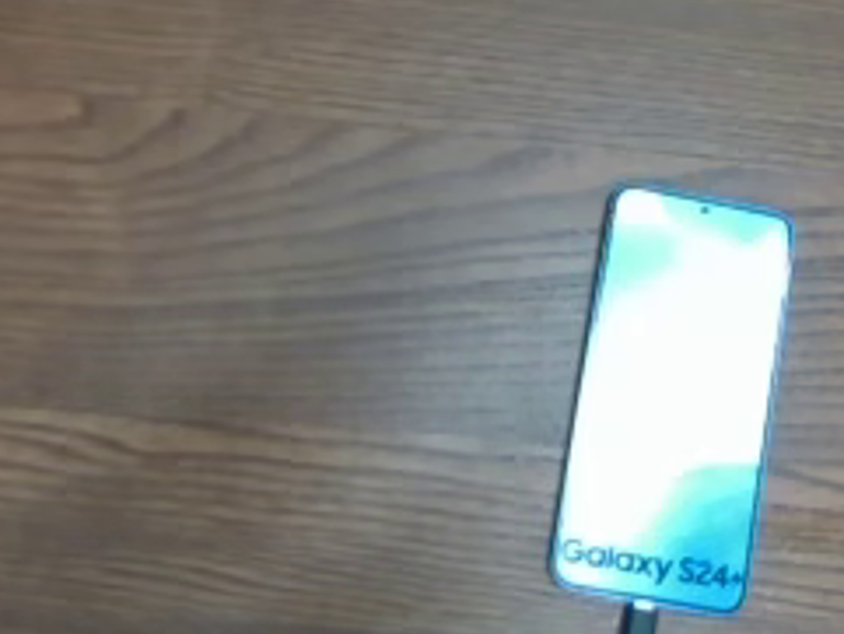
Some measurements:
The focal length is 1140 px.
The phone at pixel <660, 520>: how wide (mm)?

74 millimeters.

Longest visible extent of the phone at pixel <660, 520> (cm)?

15.7 centimeters.

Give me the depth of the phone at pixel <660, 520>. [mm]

433 millimeters.

